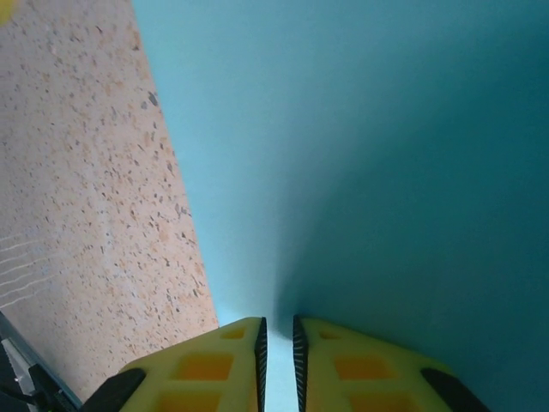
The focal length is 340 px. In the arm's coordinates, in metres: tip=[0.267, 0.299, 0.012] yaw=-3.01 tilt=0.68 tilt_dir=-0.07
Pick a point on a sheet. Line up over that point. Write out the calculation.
Sheet: at (360, 154)
Spot straight below the gripper: (290, 325)
Gap right in the picture ≈ 0.019 m
Gap up in the picture ≈ 0.051 m
Picture right, in the arm's axes = (cos(yaw), sin(yaw)) = (cos(-3.01), sin(-3.01)) = (-0.991, -0.131)
Picture up, in the arm's axes = (-sin(yaw), cos(yaw)) = (0.131, -0.991)
Move = gap right × picture right + gap up × picture up = 0.019 × (-0.991, -0.131) + 0.051 × (0.131, -0.991) = (-0.012, -0.053) m
New position = tip + move = (0.267, 0.299) + (-0.012, -0.053) = (0.255, 0.246) m
Length of the move = √((-0.012)² + (-0.053)²) = 0.054 m
Lined up to begin with (within 0.02 m)? 0.054 ≥ 0.02, so no
